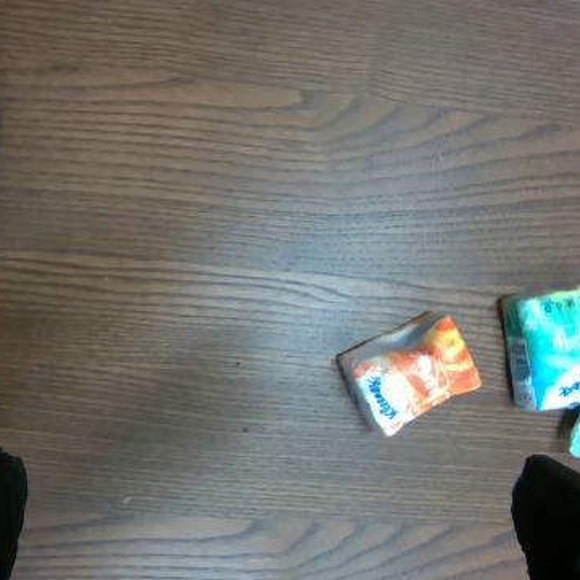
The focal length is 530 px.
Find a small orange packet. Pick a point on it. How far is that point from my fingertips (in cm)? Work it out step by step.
Where the fingertips would meet: at (259, 477), depth: about 9.5 cm
Small orange packet: at (411, 368), depth: about 31.7 cm
Forward = object depth - fingertip depth = 31.7 - 9.5 = 22.2 cm
Right of the fingertips: about 8.9 cm
Down from the fingertips: about 1.2 cm
Straight-line distance = sqrt(forward^2 + right^2 + down^2) = sqrt(22.2^2 + 8.9^2 + 1.2^2) = 23.9 cm
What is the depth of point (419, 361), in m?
0.317
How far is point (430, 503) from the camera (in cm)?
35.0
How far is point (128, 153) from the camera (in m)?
0.338
